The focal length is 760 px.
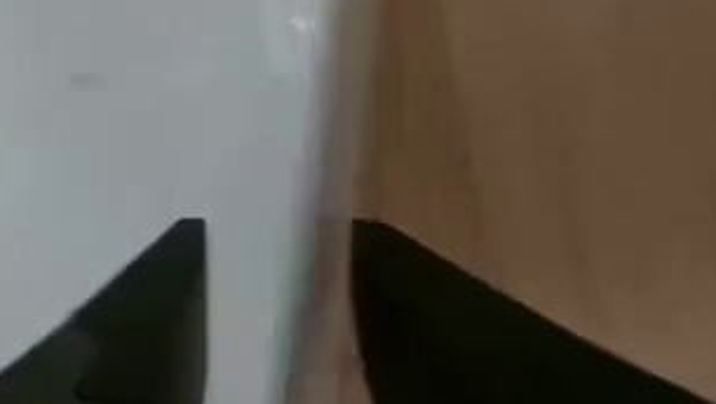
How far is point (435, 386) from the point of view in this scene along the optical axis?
0.079 meters

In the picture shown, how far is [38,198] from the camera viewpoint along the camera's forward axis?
0.540 feet

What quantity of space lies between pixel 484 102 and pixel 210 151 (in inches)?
2.20

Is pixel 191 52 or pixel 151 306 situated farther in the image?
pixel 191 52

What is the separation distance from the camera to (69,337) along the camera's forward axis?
6.8 centimetres

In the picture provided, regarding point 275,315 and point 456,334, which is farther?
point 275,315

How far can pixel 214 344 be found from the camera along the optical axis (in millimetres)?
166

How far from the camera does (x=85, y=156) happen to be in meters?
0.161

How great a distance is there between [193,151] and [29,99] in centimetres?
4.1

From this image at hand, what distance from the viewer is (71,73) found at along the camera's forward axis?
0.159 m

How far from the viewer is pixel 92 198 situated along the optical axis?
163mm

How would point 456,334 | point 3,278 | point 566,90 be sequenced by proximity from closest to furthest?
point 456,334, point 566,90, point 3,278

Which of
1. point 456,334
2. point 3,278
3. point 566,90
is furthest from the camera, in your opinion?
point 3,278

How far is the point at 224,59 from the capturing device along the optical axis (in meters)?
0.153

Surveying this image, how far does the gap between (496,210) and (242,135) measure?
5.2cm

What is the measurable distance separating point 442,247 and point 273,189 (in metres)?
0.035

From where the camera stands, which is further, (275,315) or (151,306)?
(275,315)

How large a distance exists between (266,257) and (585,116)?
0.067m

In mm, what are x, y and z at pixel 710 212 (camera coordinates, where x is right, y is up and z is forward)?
(59, -1, 145)

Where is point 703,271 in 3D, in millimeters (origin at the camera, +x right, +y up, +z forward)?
(58, -11, 147)

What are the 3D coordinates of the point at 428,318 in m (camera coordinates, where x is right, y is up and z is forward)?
(0.006, -0.011, 0.079)

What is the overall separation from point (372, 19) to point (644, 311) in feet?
0.234

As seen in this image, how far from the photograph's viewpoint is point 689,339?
14.9cm
